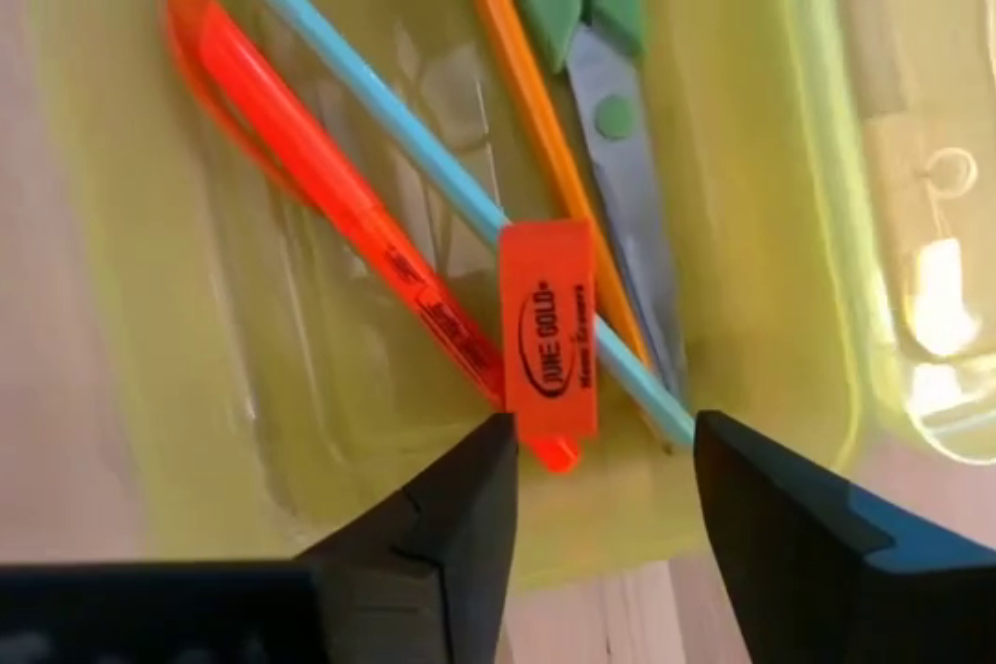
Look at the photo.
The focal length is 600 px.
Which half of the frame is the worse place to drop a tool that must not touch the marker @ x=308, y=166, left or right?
left
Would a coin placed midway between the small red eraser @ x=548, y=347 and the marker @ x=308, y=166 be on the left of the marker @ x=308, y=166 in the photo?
no
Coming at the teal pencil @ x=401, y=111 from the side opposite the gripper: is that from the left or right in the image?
left
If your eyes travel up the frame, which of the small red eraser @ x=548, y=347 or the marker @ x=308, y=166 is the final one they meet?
the marker
